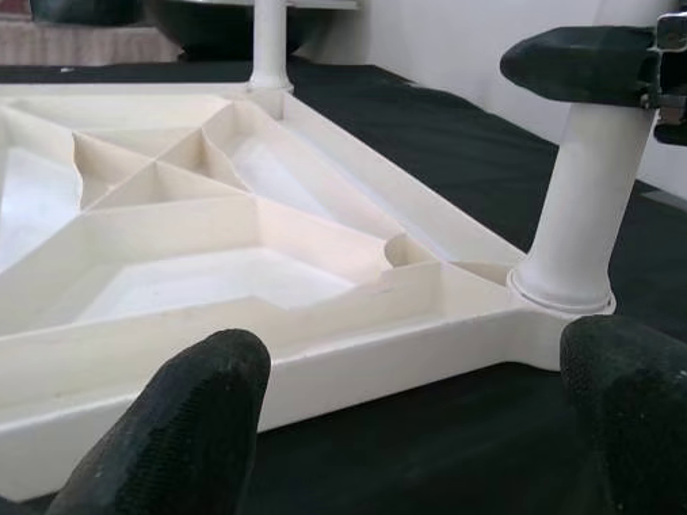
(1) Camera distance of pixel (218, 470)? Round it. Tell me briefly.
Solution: Pixel (218, 470) lies at roughly 8 cm from the camera.
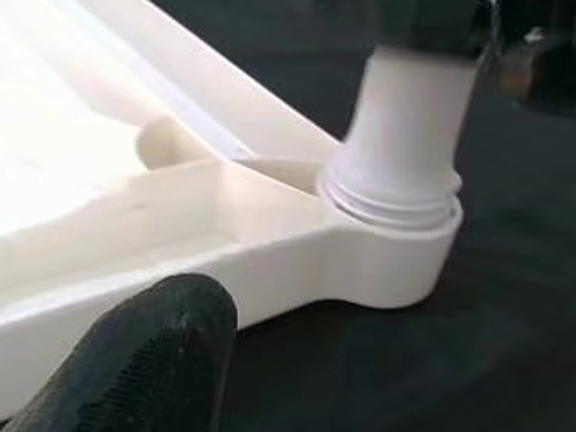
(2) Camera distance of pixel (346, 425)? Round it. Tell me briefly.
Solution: Pixel (346, 425) lies at roughly 23 cm from the camera.
